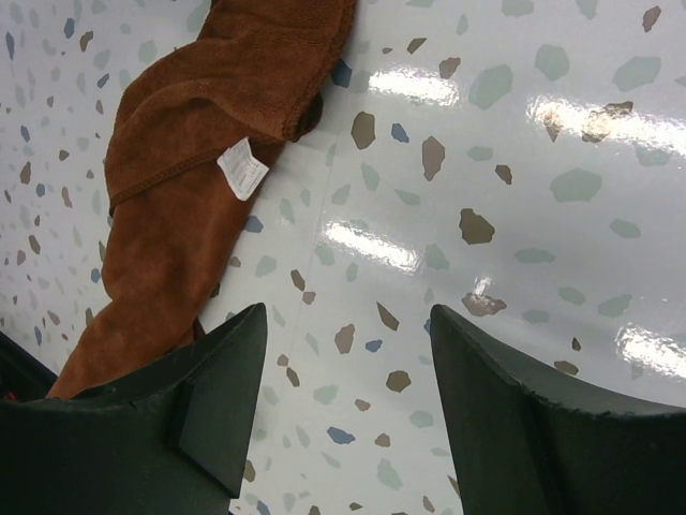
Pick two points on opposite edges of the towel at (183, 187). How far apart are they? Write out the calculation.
Actual span ≈ 9.9 cm
Edge pixels: (110, 144), (243, 222)
Apparent span = √((243 − 110)² + (222 − 144)²) = 154 px
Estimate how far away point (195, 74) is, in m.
0.23
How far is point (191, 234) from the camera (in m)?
0.29
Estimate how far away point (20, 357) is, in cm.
44.9
